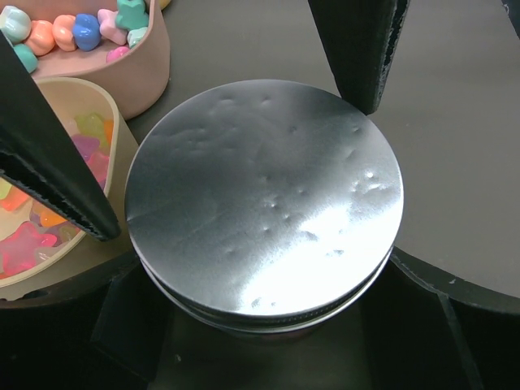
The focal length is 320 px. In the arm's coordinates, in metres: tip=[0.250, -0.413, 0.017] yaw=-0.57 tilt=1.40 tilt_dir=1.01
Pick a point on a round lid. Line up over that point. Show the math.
Round lid: pixel (264, 187)
Going straight down, the gripper lands at: (266, 236)
Gap right in the picture ≈ 0.004 m
Gap up in the picture ≈ -0.013 m (as if seen from straight overhead; perspective puts the point's pixel above the landing spot)
Picture right, in the arm's axes = (cos(yaw), sin(yaw)) = (cos(-0.57), sin(-0.57)) = (0.842, -0.540)
Picture up, in the arm's axes = (-sin(yaw), cos(yaw)) = (0.540, 0.842)
Move = gap right * picture right + gap up * picture up = 0.004 * (0.842, -0.540) + (-0.013) * (0.540, 0.842) = (-0.004, -0.013) m
New position = tip + move = (0.250, -0.413) + (-0.004, -0.013) = (0.246, -0.426) m
Length of the move = sqrt((-0.004)^2 + (-0.013)^2) = 0.014 m
Lined up before moving (within 0.02 m)? 0.014 < 0.02, so yes
